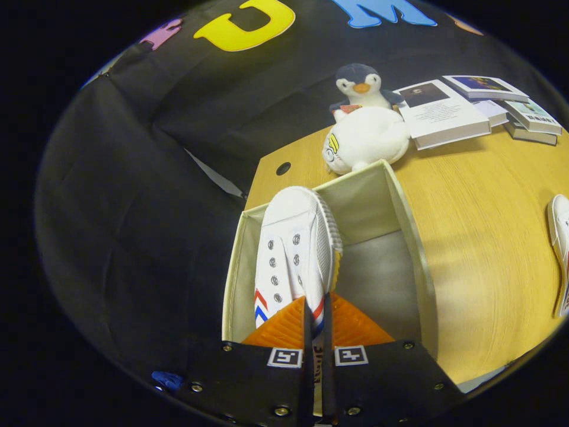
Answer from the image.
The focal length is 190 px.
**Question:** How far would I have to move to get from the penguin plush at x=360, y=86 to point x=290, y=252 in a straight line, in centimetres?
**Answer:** 39.7

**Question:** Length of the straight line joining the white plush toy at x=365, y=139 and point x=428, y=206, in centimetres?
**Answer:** 17.2

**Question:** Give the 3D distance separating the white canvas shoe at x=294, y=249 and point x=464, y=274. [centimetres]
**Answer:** 24.5

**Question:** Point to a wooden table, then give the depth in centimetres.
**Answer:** x=483, y=237, 16.5cm

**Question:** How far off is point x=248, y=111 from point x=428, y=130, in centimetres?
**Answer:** 59.0

